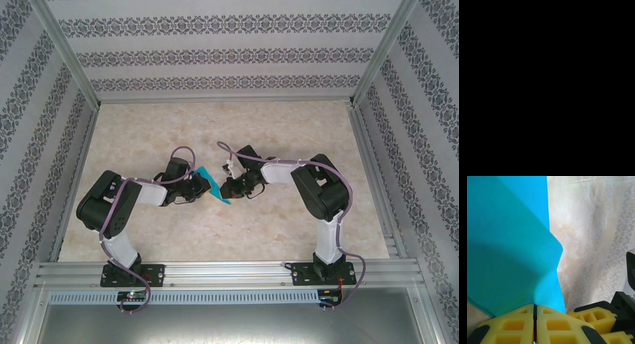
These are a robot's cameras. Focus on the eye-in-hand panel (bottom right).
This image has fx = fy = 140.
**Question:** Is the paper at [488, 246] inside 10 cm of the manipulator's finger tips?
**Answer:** Yes

